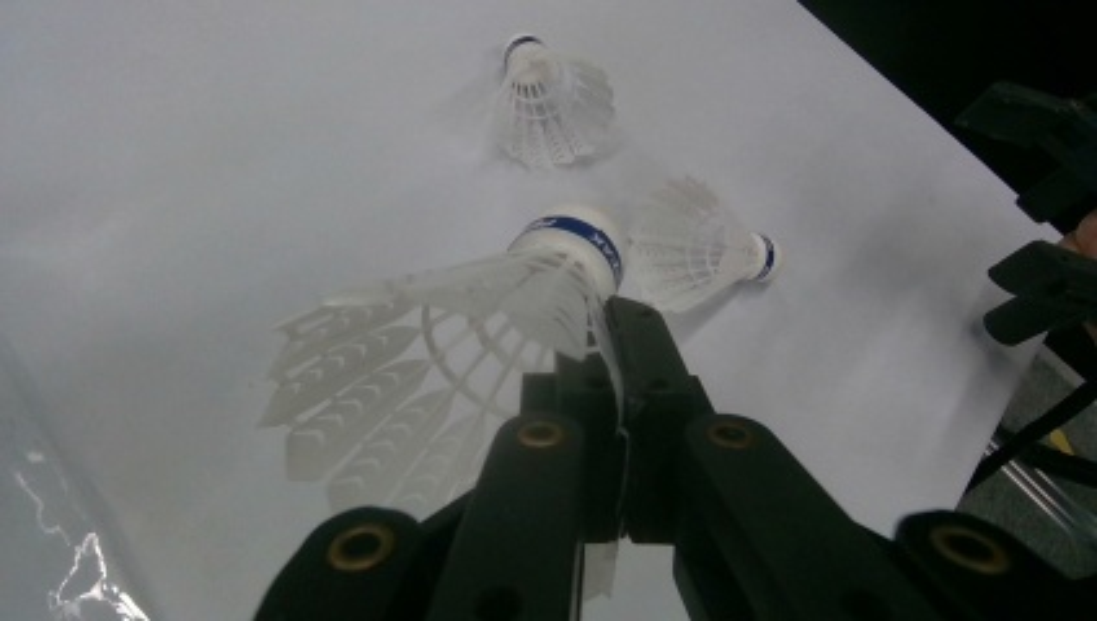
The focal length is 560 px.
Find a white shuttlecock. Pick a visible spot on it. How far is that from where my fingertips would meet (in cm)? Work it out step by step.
Where the fingertips would meet: at (597, 348), depth: about 11.4 cm
White shuttlecock: at (554, 104), depth: about 31.3 cm
Forward = object depth - fingertip depth = 31.3 - 11.4 = 19.9 cm
Right of the fingertips: about -0.7 cm
Down from the fingertips: about -12.2 cm
Straight-line distance = sqrt(forward^2 + right^2 + down^2) = sqrt(19.9^2 + (-0.7)^2 + (-12.2)^2) = 23.4 cm
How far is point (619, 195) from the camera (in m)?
0.31
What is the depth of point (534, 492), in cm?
6.2
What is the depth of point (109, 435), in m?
0.20
